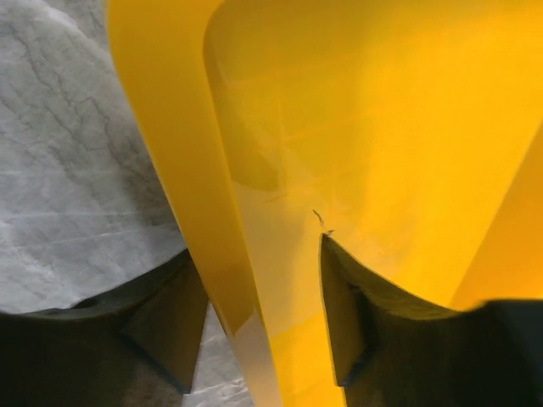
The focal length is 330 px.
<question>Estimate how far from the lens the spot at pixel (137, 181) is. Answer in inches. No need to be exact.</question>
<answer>5 inches.</answer>
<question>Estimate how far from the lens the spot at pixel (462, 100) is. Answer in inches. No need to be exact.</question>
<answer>7 inches.</answer>
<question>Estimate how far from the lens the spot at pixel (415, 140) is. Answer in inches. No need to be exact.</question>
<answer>7 inches.</answer>
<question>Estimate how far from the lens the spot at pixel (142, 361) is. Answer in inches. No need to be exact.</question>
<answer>3 inches.</answer>
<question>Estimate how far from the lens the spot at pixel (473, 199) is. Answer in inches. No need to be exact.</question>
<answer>9 inches.</answer>
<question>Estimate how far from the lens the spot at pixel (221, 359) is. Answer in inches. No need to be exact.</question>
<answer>9 inches.</answer>
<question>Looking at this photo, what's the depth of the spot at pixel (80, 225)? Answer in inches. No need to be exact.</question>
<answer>5 inches.</answer>
